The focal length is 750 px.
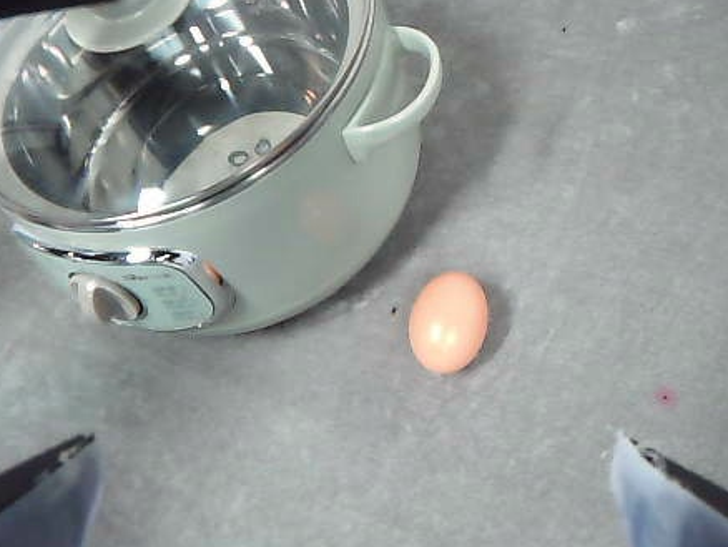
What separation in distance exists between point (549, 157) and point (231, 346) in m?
0.231

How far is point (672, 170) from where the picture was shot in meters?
0.446

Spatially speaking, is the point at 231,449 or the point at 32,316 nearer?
the point at 231,449

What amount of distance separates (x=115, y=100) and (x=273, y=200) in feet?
0.670

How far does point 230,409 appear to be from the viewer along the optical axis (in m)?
0.442

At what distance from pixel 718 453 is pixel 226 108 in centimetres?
37.7

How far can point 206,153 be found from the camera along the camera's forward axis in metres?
0.532

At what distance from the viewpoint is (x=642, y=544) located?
0.395 feet

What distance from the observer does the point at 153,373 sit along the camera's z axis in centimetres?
46.7

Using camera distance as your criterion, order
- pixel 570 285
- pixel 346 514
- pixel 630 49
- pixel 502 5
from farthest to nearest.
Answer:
pixel 502 5 > pixel 630 49 > pixel 570 285 > pixel 346 514

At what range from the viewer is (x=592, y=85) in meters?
0.491

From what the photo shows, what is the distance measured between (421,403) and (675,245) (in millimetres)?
169

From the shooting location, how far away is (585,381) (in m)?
0.397

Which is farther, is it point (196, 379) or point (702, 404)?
point (196, 379)

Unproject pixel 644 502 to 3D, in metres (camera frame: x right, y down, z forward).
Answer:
(0.046, 0.037, 0.120)

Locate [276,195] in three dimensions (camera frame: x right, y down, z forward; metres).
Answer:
(-0.042, -0.037, 0.361)

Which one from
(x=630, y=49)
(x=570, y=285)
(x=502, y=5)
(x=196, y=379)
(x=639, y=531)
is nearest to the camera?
(x=639, y=531)

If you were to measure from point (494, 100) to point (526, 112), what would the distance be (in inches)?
0.95

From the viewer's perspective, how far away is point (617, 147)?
0.464 meters

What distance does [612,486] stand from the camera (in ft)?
1.206

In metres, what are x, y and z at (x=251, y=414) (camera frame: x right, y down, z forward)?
(-0.066, 0.083, 0.437)

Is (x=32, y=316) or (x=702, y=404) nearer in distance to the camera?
(x=702, y=404)

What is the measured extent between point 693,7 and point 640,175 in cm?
13.7
